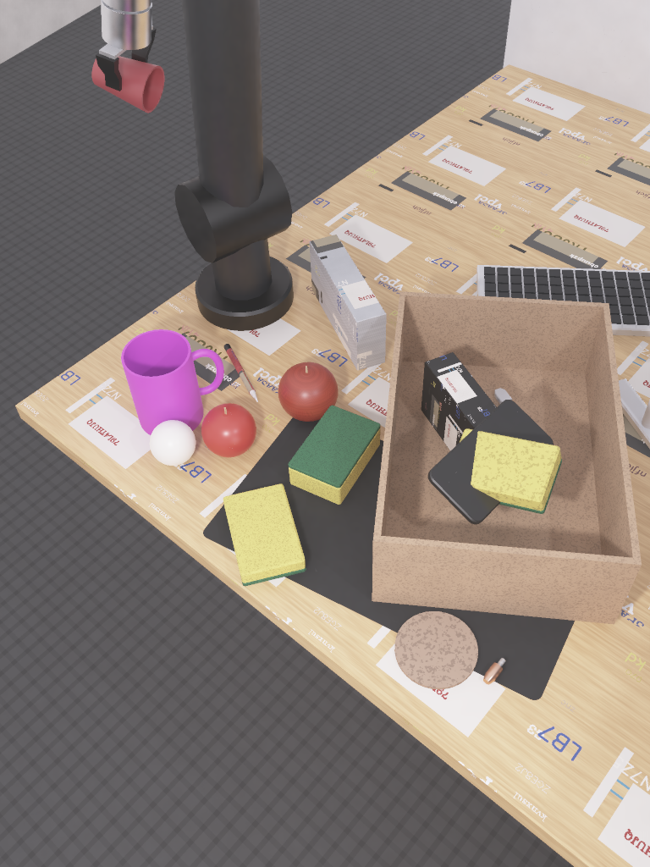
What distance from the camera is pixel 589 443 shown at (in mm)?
1086

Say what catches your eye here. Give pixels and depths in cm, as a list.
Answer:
- sponge [515,470]: 91.3 cm

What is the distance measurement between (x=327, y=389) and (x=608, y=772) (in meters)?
0.53

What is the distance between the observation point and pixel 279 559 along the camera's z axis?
96.6cm

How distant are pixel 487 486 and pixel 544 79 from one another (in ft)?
3.59

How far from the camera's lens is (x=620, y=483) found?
91.4 cm

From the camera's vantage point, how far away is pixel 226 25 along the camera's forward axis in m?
0.91

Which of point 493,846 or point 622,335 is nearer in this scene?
point 622,335

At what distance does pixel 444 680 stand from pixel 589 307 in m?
0.50

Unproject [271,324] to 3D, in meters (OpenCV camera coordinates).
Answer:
(-0.078, -0.157, 1.252)

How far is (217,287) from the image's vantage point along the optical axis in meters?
1.24

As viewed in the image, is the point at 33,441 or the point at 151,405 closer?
the point at 151,405

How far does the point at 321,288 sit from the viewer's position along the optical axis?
4.076ft

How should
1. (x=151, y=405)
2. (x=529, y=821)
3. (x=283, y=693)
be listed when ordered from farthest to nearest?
(x=283, y=693) → (x=151, y=405) → (x=529, y=821)

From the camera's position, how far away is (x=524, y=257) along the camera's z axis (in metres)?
1.33

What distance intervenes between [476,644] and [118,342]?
2.165ft

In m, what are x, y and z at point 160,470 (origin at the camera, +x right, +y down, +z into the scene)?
(-0.206, 0.046, 1.085)

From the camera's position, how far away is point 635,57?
1.54 metres
